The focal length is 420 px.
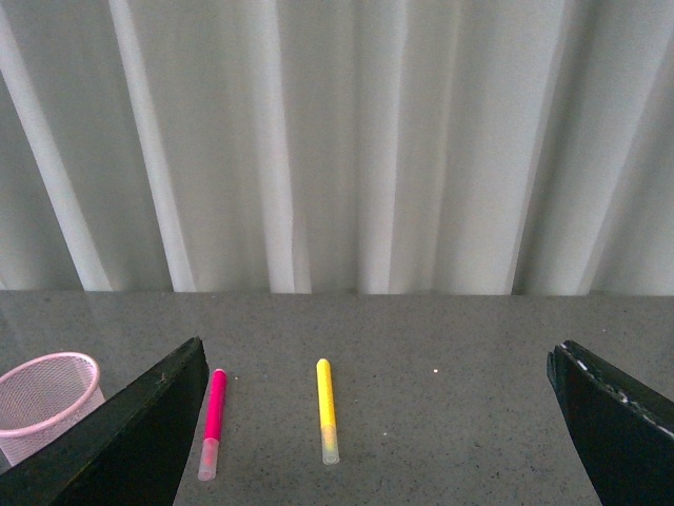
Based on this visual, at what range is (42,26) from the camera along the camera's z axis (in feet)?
1.579

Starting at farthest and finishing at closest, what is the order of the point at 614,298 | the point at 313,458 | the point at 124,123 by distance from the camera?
the point at 614,298
the point at 124,123
the point at 313,458

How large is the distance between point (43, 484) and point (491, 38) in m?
0.567

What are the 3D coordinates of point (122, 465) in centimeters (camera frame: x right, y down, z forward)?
(-3.5, 3.4, 6.8)

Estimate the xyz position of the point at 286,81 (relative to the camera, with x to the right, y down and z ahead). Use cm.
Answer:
(-6.0, -20.8, 49.3)

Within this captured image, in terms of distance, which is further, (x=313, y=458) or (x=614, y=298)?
(x=614, y=298)

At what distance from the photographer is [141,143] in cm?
52.7

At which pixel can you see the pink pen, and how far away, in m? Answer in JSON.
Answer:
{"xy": [212, 422], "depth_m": 0.426}

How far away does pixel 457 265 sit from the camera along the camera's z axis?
2.167ft

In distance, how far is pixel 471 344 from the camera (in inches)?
21.51

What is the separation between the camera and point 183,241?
60.5cm

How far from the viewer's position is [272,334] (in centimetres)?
56.8

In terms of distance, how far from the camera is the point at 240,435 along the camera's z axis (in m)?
0.425

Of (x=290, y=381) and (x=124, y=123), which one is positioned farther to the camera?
(x=124, y=123)

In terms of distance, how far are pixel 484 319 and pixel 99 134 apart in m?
0.593

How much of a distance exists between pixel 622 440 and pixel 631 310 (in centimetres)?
65.2

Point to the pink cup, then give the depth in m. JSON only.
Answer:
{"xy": [42, 395], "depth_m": 0.384}

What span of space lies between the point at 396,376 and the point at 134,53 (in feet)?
1.564

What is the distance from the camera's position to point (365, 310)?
2.025ft

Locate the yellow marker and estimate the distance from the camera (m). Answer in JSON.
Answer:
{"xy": [328, 408], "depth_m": 0.444}
